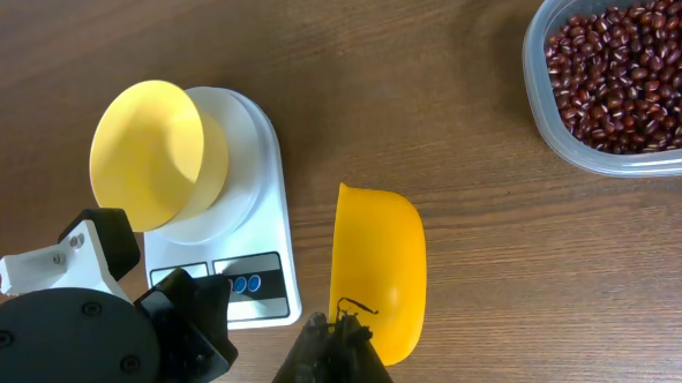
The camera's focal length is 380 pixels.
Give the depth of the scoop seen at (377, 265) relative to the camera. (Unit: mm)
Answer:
112 mm
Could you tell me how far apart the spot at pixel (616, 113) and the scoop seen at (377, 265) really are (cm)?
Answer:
20.0 cm
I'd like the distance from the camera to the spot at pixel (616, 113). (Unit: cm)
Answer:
22.2 cm
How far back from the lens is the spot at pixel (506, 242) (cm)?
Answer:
27.3 cm
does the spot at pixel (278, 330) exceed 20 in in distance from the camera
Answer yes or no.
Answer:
No
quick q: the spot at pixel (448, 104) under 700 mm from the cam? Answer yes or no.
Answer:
Yes
